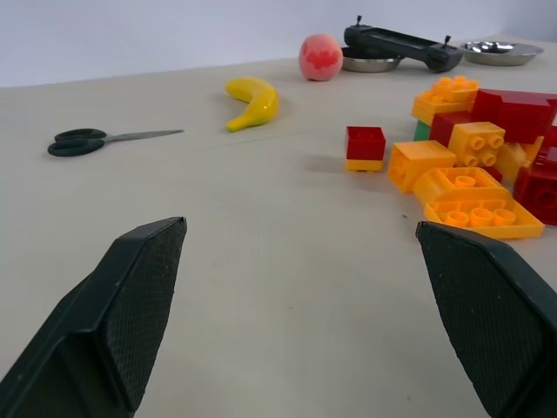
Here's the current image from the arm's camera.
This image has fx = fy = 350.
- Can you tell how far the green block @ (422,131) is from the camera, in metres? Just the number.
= 0.328
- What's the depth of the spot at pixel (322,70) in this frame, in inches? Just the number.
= 21.1
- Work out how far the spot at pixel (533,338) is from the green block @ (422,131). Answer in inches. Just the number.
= 11.9
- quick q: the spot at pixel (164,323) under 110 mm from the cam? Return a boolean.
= true
